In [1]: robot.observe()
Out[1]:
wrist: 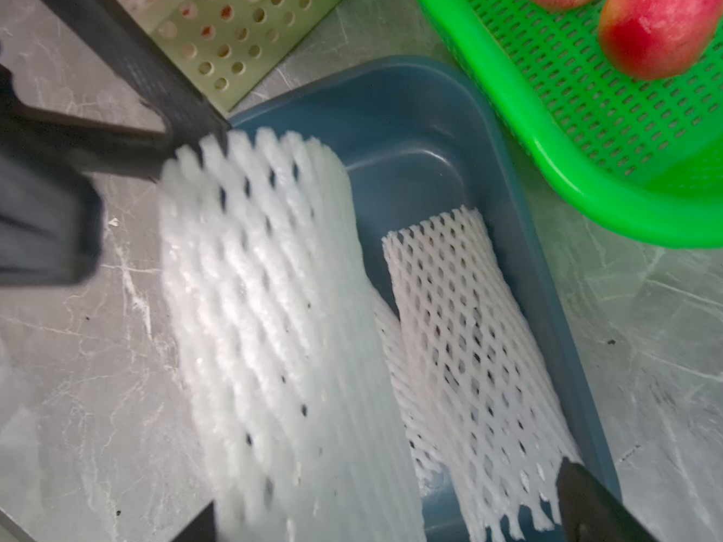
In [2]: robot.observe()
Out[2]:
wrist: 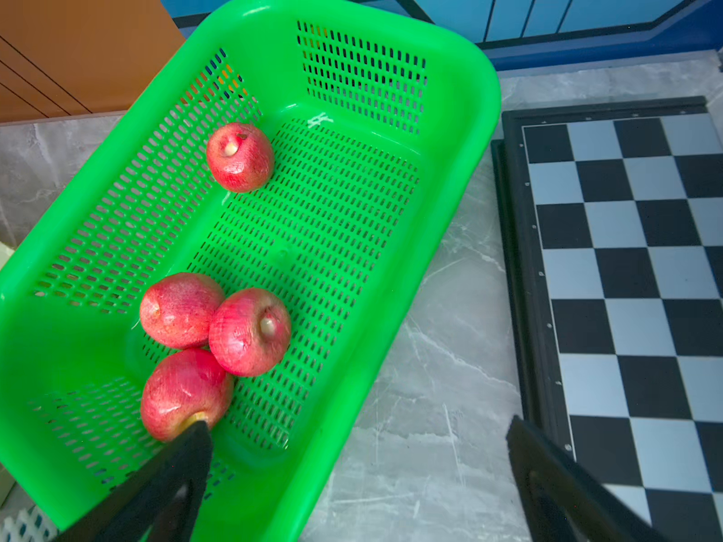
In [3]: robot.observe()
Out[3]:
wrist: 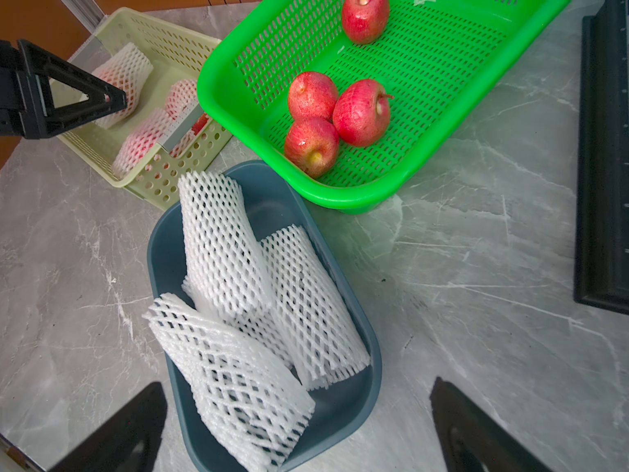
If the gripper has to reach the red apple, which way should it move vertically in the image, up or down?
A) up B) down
A) up
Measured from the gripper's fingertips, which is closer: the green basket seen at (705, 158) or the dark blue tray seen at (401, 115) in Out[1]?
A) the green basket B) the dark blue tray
B) the dark blue tray
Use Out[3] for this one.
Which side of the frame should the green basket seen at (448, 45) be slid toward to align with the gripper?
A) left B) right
A) left
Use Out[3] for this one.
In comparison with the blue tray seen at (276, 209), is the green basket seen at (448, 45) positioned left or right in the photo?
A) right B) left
A) right
